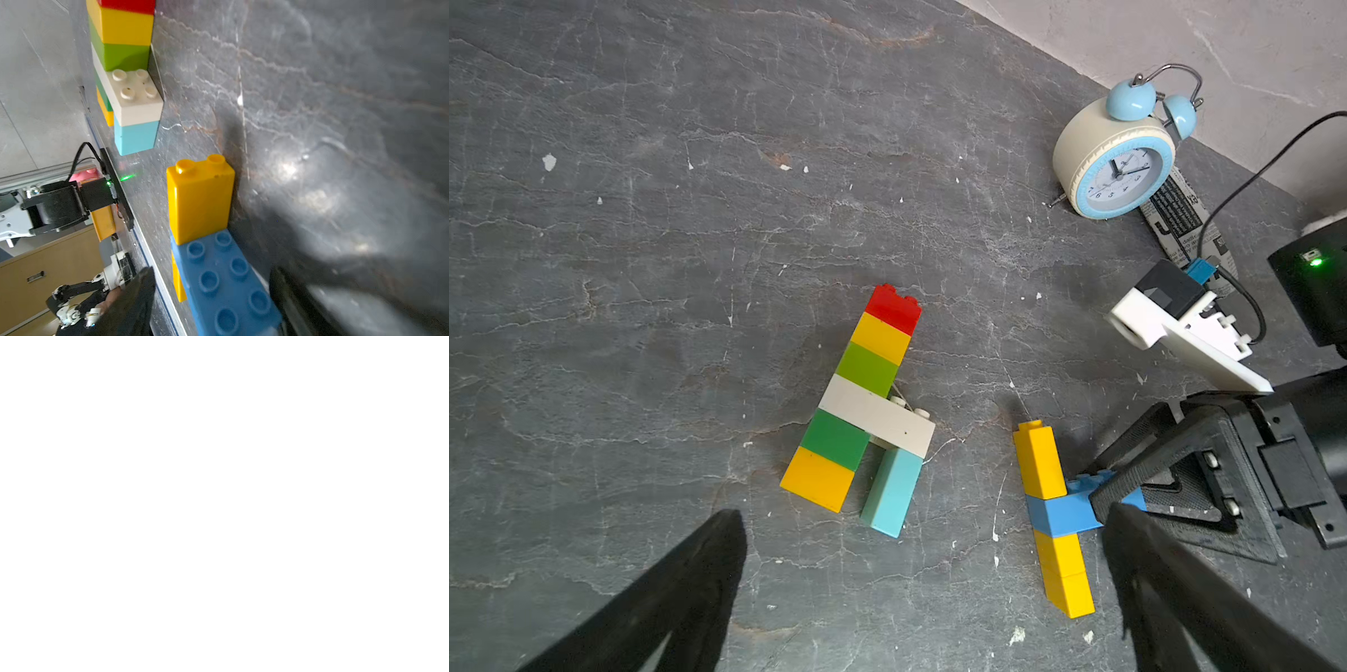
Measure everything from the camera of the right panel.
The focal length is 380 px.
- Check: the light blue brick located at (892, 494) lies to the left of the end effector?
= Yep
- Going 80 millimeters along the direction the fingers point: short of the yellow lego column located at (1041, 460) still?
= Yep
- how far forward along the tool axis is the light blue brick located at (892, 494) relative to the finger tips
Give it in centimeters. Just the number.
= 7.4
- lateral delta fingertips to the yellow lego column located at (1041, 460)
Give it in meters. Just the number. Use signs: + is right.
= 0.073
